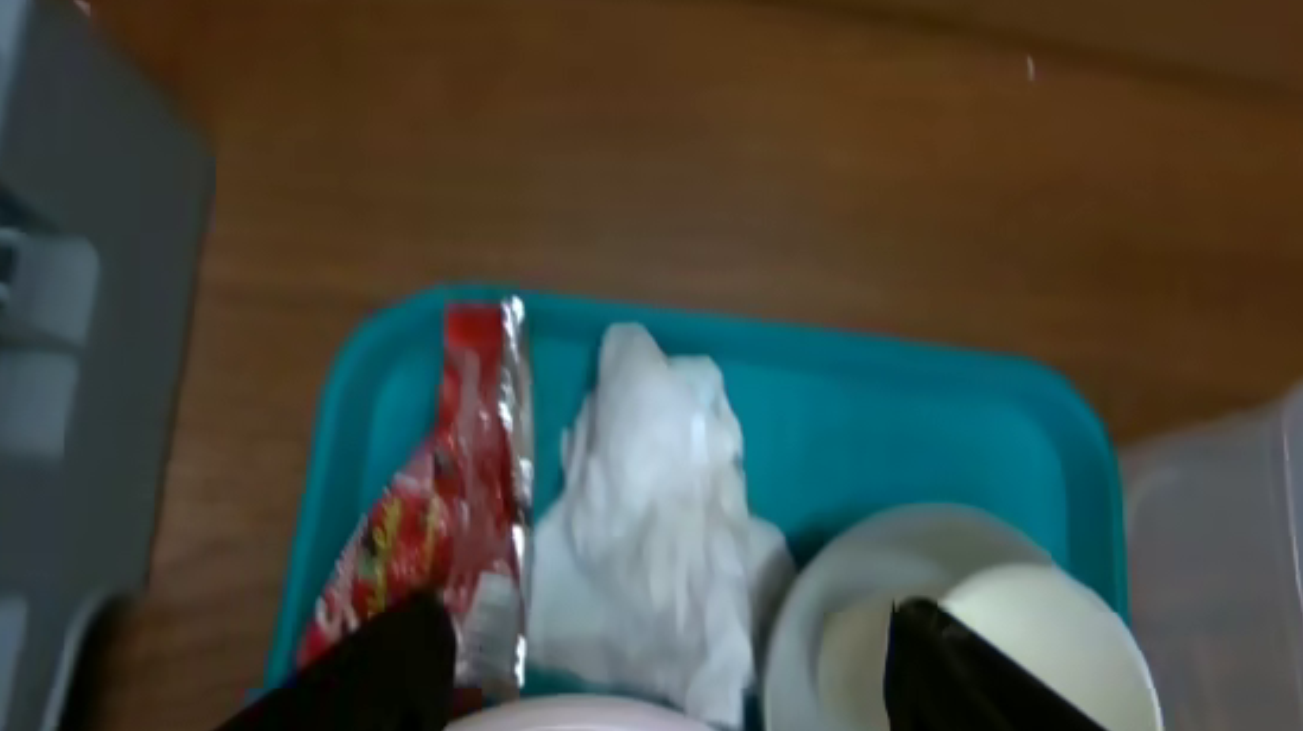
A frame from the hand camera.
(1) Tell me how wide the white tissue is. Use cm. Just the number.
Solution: 8.4
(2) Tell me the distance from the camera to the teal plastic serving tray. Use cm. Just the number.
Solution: 30.8
